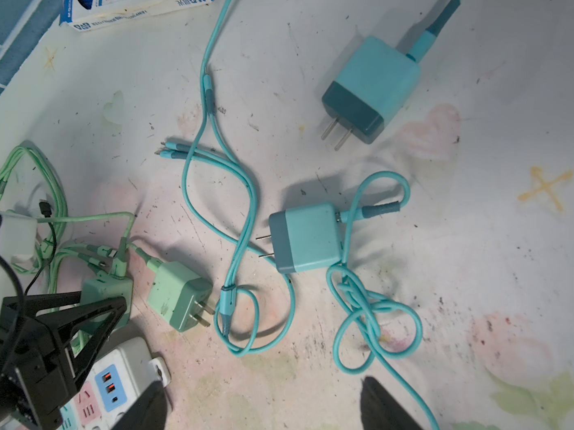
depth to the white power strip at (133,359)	0.234 m
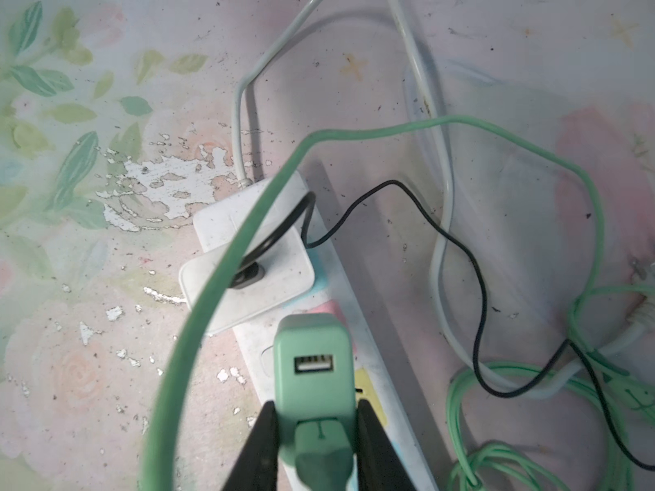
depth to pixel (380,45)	0.234 m
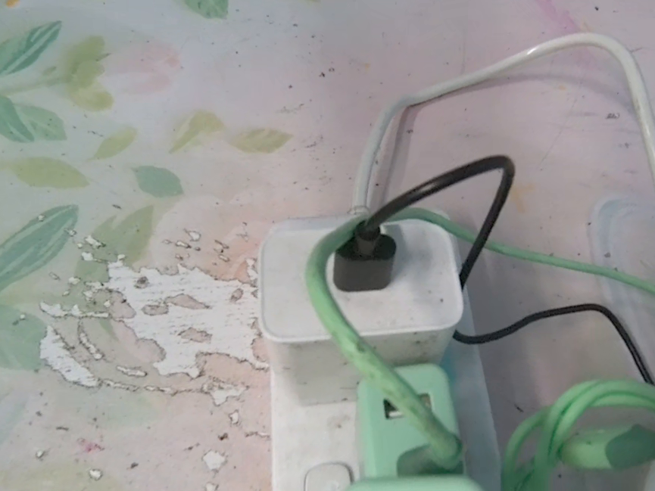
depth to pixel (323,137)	0.281 m
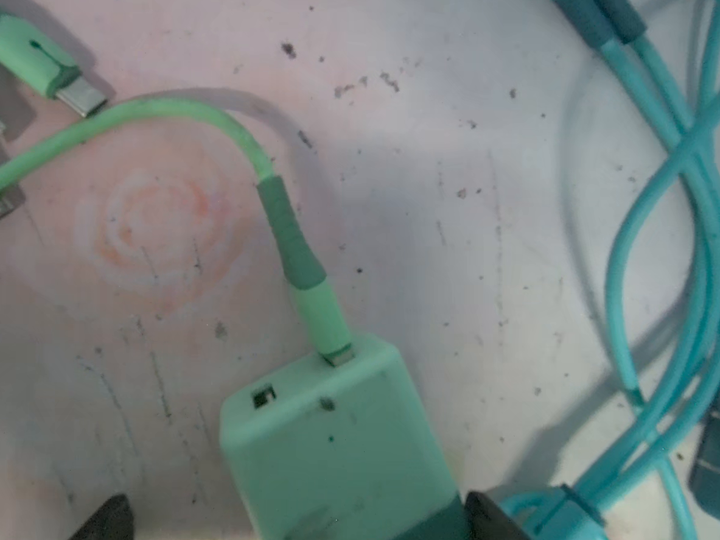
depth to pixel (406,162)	0.110 m
